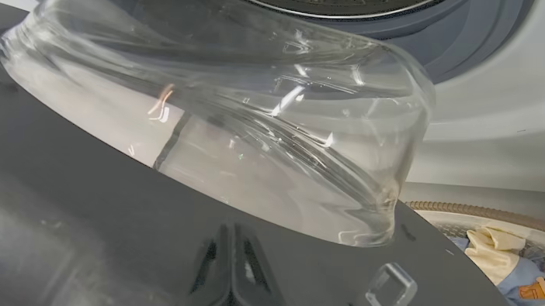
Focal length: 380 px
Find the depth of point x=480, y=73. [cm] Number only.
29.6
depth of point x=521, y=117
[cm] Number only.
32.9
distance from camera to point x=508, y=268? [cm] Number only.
43.3
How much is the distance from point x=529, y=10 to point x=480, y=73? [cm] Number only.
9.2
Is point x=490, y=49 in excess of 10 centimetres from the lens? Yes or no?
yes
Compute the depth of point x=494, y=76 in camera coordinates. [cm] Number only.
29.2
